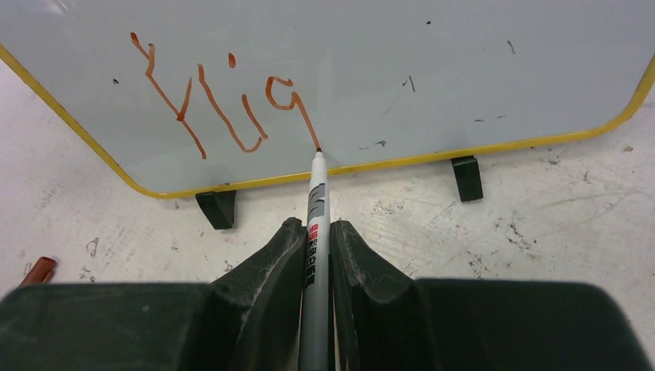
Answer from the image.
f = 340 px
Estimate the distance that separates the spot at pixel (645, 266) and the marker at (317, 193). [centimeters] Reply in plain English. roughly 17.6 centimeters
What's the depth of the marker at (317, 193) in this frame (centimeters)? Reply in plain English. Around 15.3 centimeters.
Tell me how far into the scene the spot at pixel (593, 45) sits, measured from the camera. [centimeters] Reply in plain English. 14.4 centimeters, roughly.
